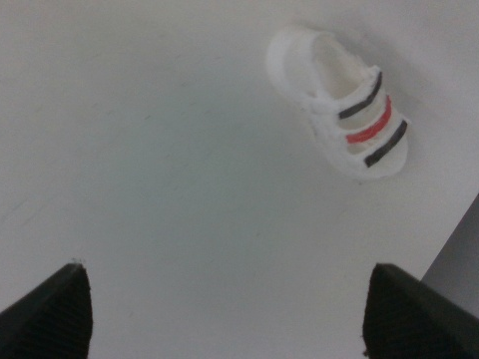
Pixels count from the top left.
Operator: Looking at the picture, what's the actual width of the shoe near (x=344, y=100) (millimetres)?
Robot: 57 mm
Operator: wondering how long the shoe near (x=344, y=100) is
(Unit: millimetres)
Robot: 129 mm
